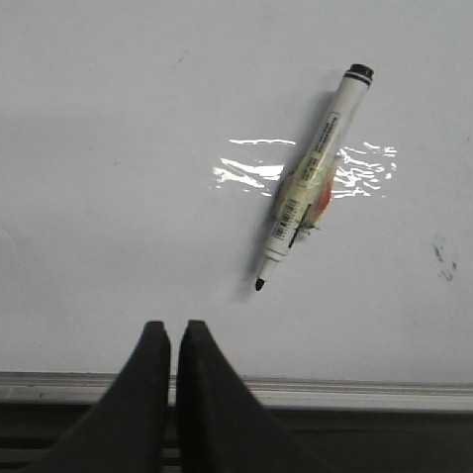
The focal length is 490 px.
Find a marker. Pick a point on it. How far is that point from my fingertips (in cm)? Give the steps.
Where the fingertips would meet: pixel (174, 356), depth ≈ 11.6 cm
Marker: pixel (305, 193), depth ≈ 27.4 cm
Ahead = object depth - fingertip depth = 27.4 - 11.6 = 15.8 cm
Right of the fingertips ≈ 7.3 cm
Down from the fingertips ≈ -4.7 cm
Distance = √(ahead² + right² + down²) = √(15.8² + 7.3² + (-4.7)²) = 18.0 cm
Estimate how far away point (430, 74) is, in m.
0.29
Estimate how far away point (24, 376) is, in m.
0.31
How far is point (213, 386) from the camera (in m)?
0.08
